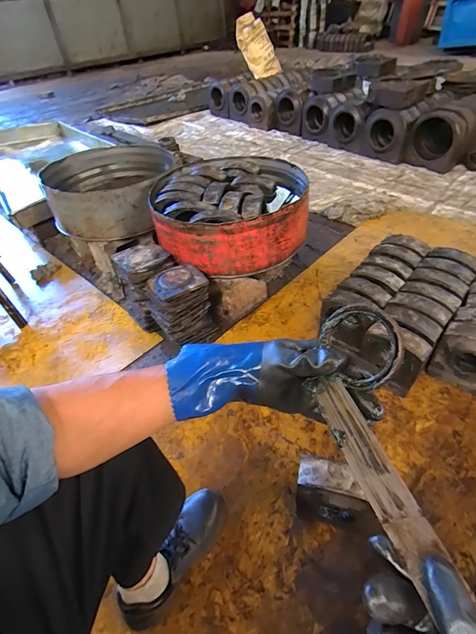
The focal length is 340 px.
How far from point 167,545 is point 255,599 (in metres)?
0.21

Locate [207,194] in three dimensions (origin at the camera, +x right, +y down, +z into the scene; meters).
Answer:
(-0.108, -0.428, 1.190)

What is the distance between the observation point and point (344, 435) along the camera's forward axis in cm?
33.3

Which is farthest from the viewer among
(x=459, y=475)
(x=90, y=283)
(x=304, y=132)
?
(x=304, y=132)

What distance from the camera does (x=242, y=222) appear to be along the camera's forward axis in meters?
1.00

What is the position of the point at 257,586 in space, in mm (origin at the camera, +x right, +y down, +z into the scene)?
(41, 554, 697)

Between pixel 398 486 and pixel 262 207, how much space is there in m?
0.95

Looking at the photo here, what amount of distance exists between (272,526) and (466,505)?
1.458 feet

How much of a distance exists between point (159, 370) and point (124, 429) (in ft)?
0.25

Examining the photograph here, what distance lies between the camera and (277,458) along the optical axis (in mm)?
882

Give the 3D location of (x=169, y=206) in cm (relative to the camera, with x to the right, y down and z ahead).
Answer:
(-22.8, -37.1, 113.5)

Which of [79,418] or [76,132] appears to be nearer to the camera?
[79,418]

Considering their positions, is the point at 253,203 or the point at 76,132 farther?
the point at 76,132

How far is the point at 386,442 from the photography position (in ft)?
2.90

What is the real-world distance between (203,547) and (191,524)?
50 millimetres

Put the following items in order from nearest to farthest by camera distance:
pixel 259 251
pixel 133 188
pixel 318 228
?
pixel 259 251, pixel 133 188, pixel 318 228

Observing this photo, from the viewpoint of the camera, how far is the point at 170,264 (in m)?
1.12

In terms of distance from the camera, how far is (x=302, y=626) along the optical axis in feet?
2.14

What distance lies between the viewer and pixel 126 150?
1598 millimetres

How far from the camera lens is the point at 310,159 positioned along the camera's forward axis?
228.5 cm

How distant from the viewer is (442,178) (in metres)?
1.98

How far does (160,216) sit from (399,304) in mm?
779

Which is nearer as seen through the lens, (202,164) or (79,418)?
(79,418)
